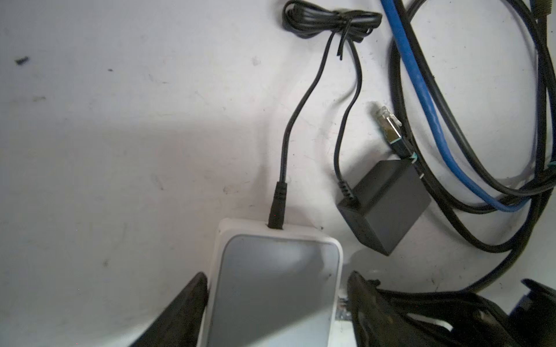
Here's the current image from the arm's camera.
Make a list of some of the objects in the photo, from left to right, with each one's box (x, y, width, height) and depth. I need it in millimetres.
1. black power adapter: [337, 159, 94, 97], 119 mm
2. blue ethernet cable: [381, 0, 147, 212], 135 mm

